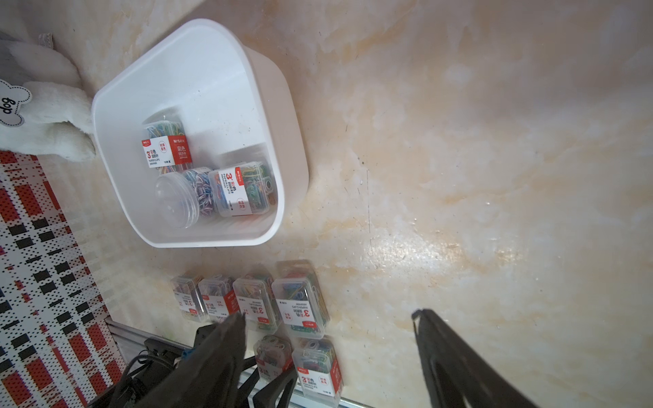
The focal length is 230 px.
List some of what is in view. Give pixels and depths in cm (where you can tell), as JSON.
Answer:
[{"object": "round tub", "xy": [177, 200], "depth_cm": 24.8}, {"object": "box", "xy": [279, 116]}]

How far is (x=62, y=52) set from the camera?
0.37 meters

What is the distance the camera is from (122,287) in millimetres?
519

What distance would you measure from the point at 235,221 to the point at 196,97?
0.14 m

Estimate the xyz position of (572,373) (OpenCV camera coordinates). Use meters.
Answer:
(0.197, 0.129, 0.184)

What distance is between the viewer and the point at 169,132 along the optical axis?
279 mm

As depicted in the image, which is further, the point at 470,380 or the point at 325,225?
the point at 325,225

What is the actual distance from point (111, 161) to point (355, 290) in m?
0.32

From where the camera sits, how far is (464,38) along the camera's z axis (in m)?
0.16

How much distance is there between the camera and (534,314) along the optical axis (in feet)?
0.60

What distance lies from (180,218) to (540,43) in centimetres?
33.5

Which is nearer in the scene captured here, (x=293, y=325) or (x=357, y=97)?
(x=357, y=97)

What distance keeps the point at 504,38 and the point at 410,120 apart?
0.235 feet

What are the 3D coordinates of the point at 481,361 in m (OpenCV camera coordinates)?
(0.046, 0.045, 0.068)

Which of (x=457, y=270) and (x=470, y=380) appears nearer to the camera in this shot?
(x=470, y=380)

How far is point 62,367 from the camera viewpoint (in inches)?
22.61

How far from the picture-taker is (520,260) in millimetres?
178

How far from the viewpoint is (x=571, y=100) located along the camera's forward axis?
0.14 m
